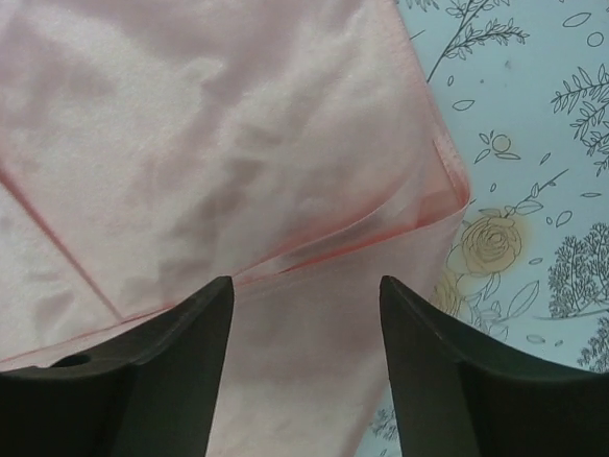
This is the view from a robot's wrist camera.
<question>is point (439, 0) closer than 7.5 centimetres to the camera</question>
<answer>No.</answer>
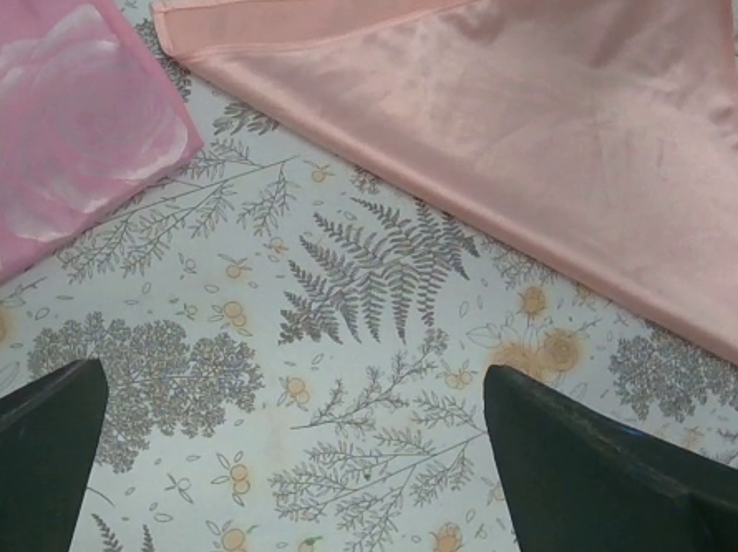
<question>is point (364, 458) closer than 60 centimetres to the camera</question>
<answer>Yes.</answer>
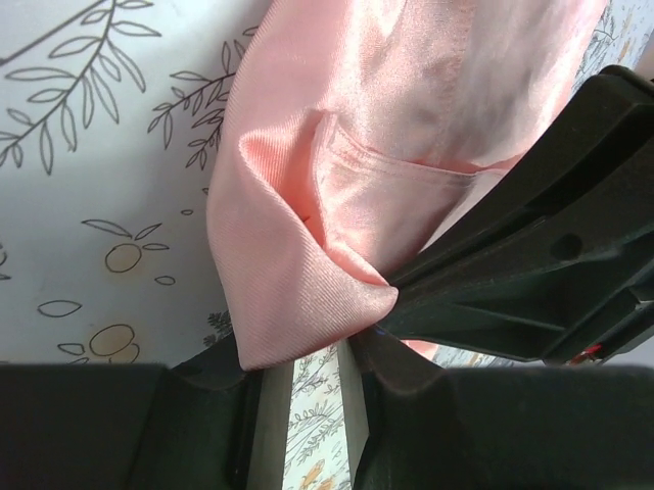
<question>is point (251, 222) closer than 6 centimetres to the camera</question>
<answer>No.</answer>
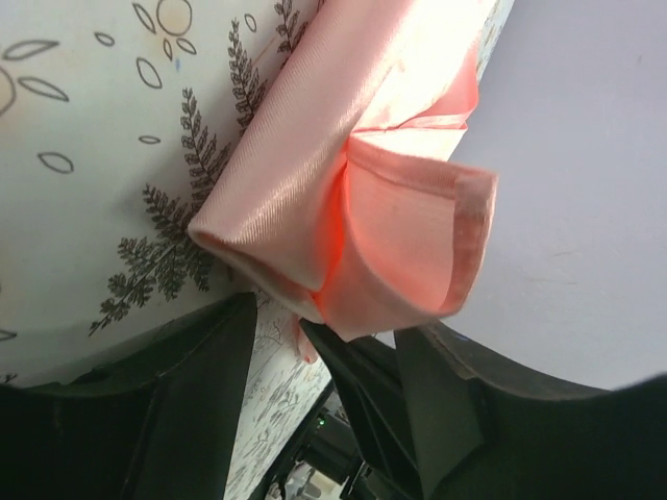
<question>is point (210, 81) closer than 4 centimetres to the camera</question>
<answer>No.</answer>
